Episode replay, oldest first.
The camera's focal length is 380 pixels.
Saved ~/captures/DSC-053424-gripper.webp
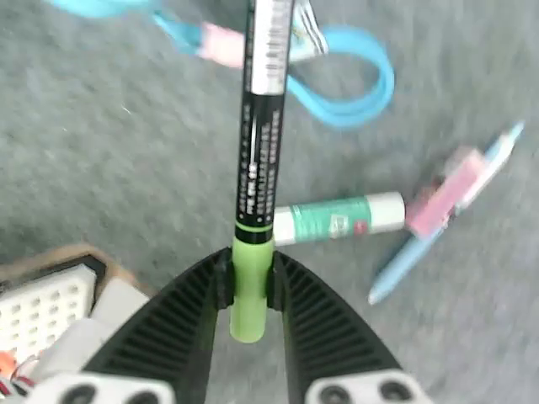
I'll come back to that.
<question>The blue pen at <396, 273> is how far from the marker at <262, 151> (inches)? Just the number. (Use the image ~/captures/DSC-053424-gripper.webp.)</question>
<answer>7.2</answer>
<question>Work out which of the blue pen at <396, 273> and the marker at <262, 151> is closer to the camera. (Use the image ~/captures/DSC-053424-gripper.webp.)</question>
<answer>marker</answer>
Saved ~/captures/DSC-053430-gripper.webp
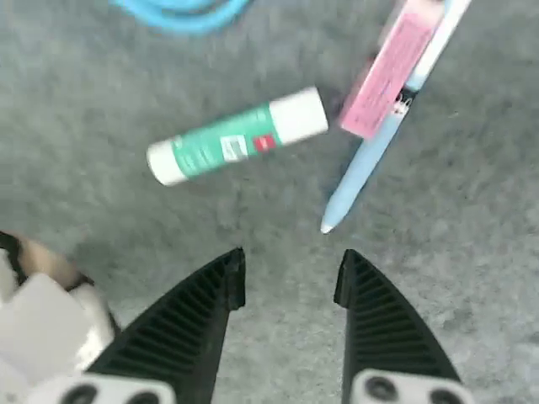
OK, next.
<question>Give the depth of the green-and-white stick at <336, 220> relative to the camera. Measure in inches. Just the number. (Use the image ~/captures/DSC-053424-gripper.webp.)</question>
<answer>8.8</answer>
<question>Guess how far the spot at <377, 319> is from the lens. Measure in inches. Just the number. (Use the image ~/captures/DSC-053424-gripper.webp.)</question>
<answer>10.6</answer>
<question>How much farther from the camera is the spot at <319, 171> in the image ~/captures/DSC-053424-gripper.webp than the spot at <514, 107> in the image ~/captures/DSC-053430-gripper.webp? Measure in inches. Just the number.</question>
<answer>2.0</answer>
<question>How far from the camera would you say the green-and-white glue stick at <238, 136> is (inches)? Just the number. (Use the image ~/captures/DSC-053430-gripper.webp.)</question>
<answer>6.5</answer>
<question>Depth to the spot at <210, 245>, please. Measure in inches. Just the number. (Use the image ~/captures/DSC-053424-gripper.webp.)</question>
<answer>9.2</answer>
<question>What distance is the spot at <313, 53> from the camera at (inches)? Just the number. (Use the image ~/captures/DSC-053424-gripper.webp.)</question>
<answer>8.3</answer>
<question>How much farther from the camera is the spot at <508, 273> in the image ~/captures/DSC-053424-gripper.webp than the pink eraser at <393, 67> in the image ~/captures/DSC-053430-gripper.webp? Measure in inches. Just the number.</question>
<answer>4.6</answer>
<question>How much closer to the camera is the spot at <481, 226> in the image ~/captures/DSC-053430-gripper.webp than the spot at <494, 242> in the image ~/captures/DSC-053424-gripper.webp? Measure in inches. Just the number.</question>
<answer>2.4</answer>
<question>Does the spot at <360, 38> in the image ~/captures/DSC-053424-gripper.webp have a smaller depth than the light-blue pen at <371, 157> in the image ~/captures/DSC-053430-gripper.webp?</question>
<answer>No</answer>
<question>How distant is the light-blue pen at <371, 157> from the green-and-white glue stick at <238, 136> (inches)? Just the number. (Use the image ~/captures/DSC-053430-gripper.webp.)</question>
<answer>2.5</answer>
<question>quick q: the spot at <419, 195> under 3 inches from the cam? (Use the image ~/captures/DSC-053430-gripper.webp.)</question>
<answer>No</answer>
